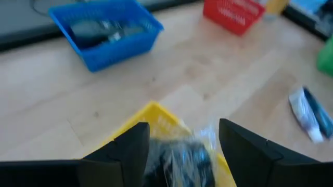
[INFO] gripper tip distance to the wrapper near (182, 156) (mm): 82
